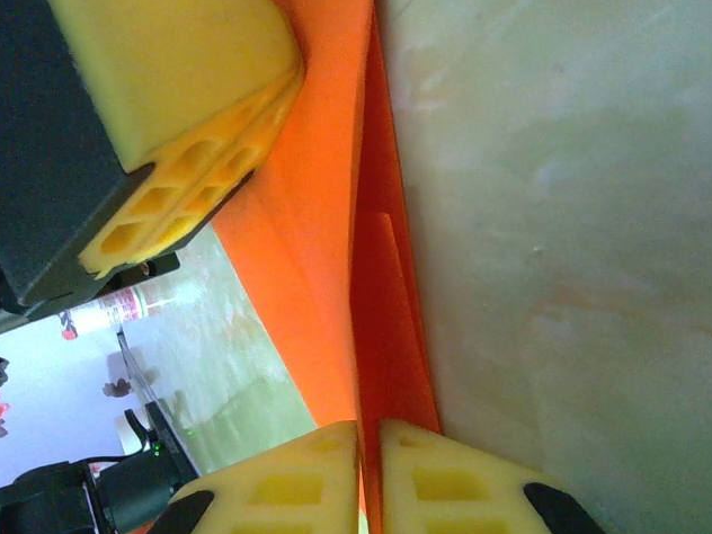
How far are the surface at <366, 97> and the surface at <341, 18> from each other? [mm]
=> approx. 13mm
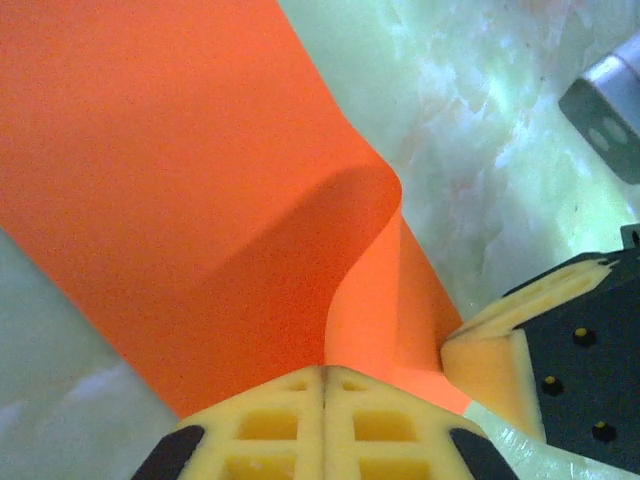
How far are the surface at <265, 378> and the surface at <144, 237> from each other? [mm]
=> approx. 52mm
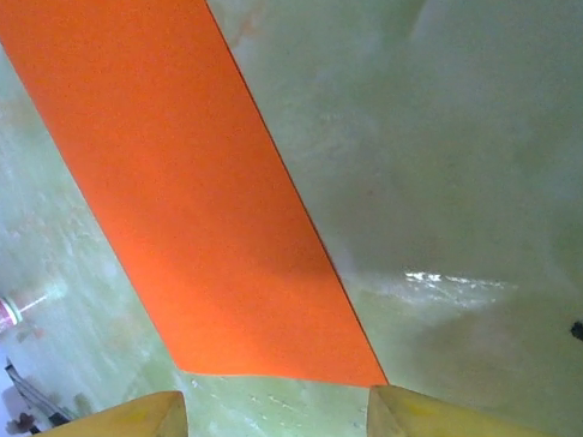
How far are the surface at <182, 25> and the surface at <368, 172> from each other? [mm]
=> approx. 50mm
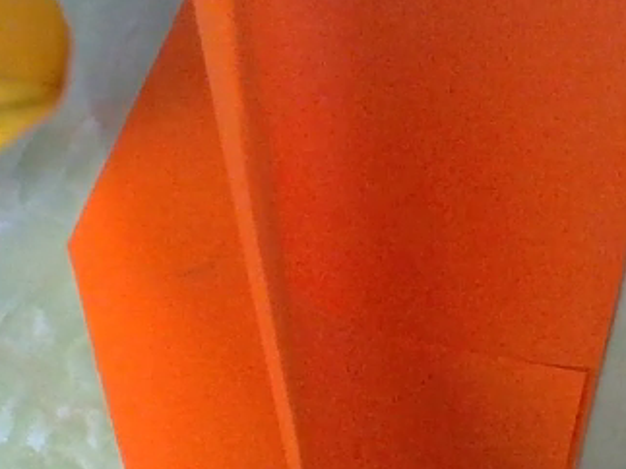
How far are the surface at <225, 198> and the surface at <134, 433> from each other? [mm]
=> approx. 45mm
